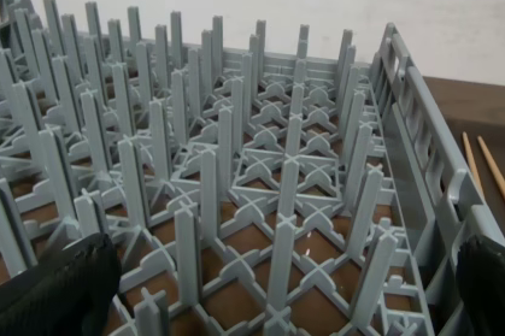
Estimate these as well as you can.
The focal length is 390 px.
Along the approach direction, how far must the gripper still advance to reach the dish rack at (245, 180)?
Roughly 217 millimetres ahead of the tips.
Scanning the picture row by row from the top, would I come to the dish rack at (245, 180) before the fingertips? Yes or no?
Yes.
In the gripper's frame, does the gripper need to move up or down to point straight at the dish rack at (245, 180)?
Go down.
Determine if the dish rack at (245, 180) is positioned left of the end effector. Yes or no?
yes
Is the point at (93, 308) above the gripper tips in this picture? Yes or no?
No.
